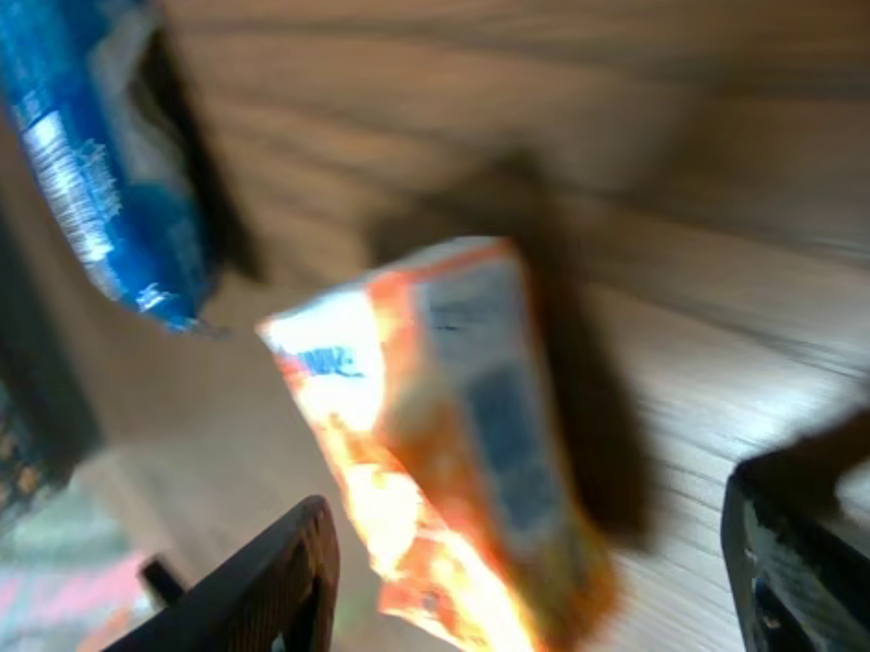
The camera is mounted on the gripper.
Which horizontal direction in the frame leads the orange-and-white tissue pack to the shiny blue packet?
Left.

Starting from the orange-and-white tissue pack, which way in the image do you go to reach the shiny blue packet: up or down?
Up.

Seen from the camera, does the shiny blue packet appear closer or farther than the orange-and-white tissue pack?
Farther.

